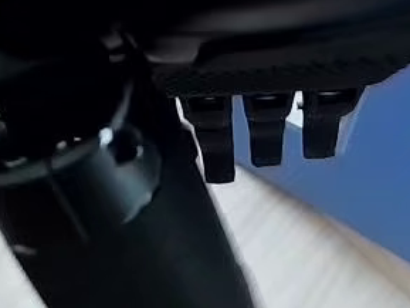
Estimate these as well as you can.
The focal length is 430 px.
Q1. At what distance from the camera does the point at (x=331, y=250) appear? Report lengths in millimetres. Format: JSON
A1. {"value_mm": 376}

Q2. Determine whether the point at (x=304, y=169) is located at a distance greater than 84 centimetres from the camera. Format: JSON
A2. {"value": false}

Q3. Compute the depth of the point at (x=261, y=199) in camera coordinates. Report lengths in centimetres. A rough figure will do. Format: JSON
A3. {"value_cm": 39}

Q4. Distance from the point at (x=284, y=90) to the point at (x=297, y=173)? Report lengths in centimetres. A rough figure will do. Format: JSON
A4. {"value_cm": 30}

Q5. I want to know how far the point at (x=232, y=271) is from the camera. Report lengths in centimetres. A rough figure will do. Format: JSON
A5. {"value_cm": 8}

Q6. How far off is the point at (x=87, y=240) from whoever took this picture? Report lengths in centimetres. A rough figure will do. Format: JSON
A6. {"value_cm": 6}

